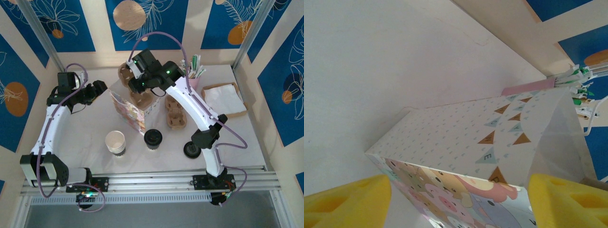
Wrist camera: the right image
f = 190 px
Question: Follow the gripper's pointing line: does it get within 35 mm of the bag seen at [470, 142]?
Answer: yes

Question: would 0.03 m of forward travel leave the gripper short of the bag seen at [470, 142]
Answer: yes

